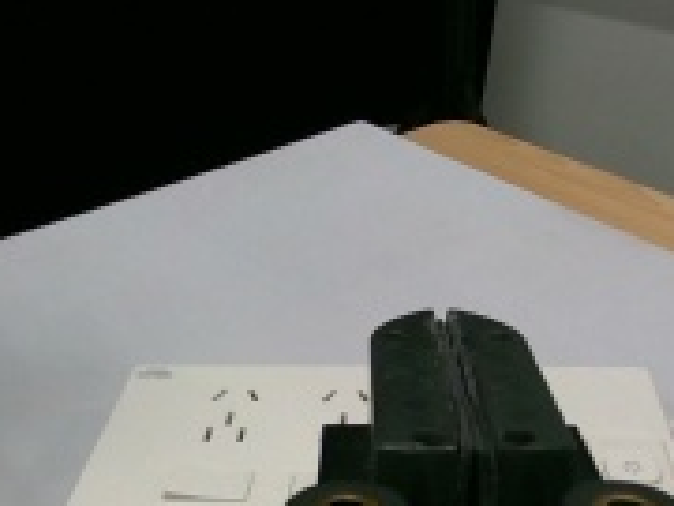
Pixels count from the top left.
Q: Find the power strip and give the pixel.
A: (215,440)
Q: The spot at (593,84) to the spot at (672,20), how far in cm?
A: 20.9
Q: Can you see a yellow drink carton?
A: no
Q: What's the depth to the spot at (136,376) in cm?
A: 33.7
